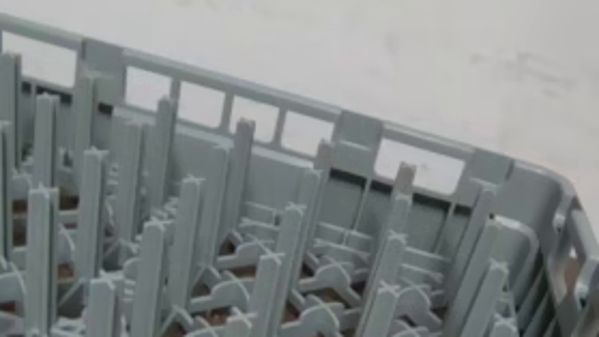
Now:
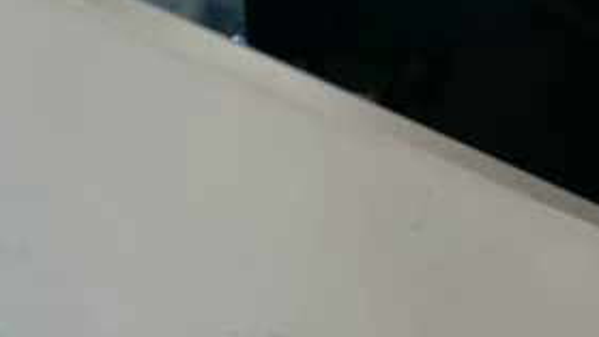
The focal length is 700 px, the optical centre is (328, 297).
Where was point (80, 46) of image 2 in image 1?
out of view
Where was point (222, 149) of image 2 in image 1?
out of view
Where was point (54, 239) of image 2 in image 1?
out of view
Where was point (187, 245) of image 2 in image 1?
out of view
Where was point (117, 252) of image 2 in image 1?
out of view
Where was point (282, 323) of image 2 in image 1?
[535, 38]
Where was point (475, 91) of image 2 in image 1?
out of view
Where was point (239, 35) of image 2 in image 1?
out of view
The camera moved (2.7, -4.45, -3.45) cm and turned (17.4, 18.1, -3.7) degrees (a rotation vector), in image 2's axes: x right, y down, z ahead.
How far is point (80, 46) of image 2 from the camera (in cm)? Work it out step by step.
Same point in image 1: out of view, so can't triangulate
Estimated depth ≈ 56.3 cm
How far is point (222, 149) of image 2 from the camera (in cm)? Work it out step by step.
Same point in image 1: out of view, so can't triangulate
Estimated depth ≈ 59.6 cm
